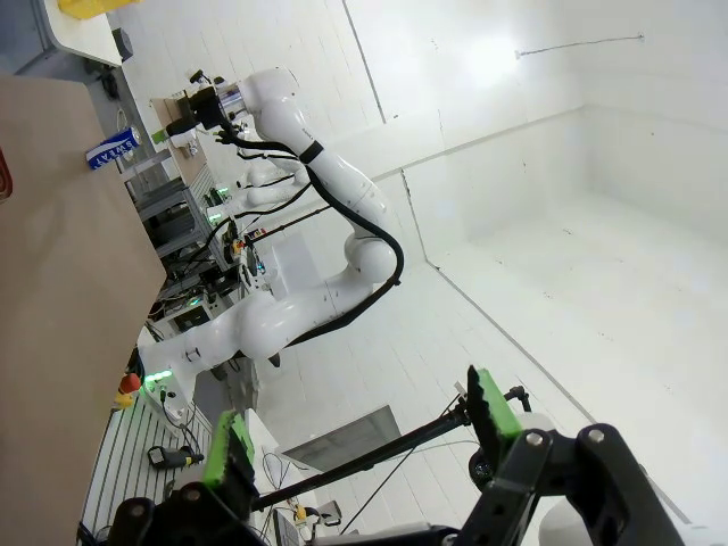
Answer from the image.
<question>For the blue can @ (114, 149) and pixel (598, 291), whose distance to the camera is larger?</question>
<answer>pixel (598, 291)</answer>
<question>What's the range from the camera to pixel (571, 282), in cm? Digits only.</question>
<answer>327.5</answer>
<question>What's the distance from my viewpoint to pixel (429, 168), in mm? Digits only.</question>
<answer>3968</answer>
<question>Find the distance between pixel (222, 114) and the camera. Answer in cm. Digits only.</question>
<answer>78.7</answer>
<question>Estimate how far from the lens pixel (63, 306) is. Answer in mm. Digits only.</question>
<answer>504</answer>
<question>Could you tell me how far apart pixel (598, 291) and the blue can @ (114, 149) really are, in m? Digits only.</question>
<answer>3.358</answer>
